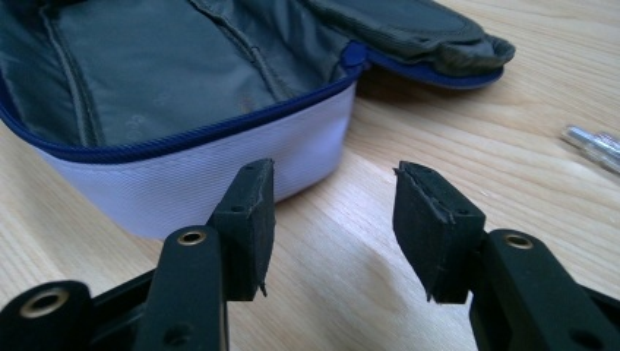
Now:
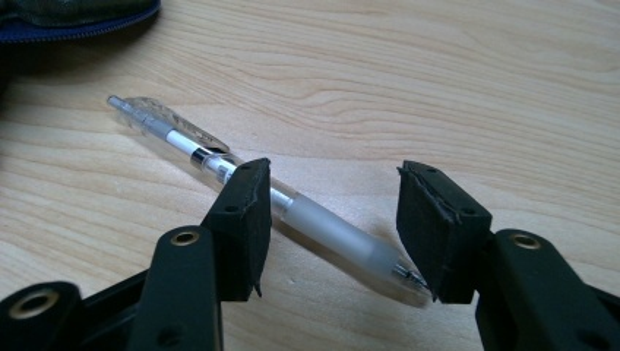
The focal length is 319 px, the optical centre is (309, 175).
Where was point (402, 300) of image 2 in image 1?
out of view
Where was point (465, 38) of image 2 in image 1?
out of view
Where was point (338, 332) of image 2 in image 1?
out of view
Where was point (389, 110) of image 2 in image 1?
out of view
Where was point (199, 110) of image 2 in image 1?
out of view
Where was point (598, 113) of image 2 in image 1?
out of view
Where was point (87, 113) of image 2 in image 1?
[528, 135]
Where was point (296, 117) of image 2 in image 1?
out of view
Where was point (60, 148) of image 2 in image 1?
[521, 164]
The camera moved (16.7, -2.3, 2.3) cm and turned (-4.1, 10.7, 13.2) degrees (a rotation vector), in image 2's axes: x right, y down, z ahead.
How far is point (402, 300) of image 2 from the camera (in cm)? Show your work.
Same point in image 1: out of view, so can't triangulate
Estimated depth ≈ 10.4 cm
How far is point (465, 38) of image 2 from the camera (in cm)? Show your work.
Same point in image 1: out of view, so can't triangulate
Estimated depth ≈ 17.1 cm
